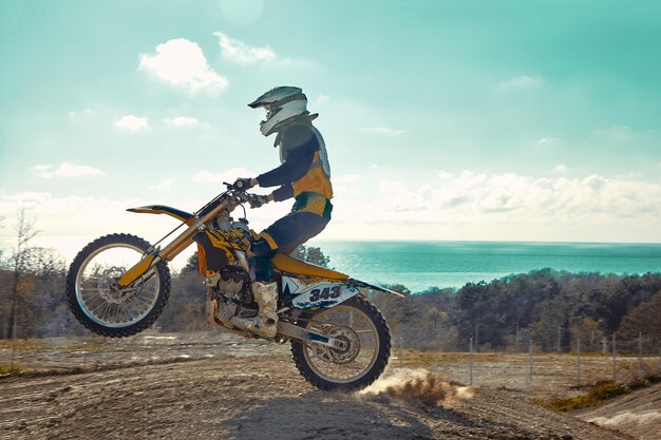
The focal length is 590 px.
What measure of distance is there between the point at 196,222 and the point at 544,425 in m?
6.50

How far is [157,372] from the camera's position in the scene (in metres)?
11.3

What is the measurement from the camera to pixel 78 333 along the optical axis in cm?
3788

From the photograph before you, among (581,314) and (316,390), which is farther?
(581,314)

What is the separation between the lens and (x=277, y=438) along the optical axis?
23.9 feet

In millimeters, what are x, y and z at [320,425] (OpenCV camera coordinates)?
(-131, 2696, 7695)

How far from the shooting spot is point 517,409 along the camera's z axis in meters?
10.6

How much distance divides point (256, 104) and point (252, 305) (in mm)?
3136

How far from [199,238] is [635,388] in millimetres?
39242

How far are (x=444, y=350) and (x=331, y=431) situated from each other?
6940cm

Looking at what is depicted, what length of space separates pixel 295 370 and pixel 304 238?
3.40 meters

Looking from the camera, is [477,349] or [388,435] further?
[477,349]

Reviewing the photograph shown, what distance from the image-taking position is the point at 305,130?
360 inches

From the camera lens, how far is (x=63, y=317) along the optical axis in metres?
40.3

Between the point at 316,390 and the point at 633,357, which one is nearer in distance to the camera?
the point at 316,390

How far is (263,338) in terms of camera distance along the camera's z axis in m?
8.97

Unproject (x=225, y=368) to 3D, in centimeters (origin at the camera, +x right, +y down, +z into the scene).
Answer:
(-207, 293, 1156)

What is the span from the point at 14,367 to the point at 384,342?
11852 mm

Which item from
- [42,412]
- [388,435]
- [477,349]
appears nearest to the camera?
[388,435]

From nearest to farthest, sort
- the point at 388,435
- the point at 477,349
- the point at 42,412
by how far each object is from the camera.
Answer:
the point at 388,435 < the point at 42,412 < the point at 477,349

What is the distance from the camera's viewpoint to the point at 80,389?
33.0 ft

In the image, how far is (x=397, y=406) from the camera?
29.4 ft

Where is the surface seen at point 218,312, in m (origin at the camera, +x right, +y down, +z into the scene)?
(-1.68, 1.39, 8.80)
